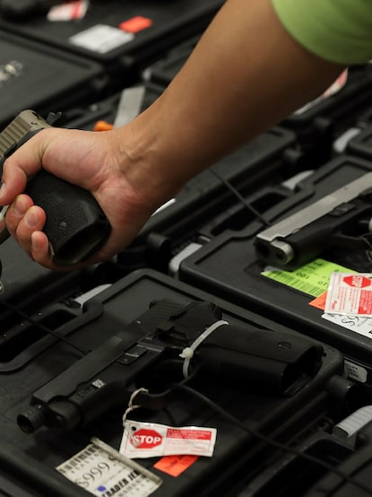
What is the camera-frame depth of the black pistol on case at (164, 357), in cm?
140.8
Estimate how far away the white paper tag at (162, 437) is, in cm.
137.7
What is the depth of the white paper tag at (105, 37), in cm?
204.6
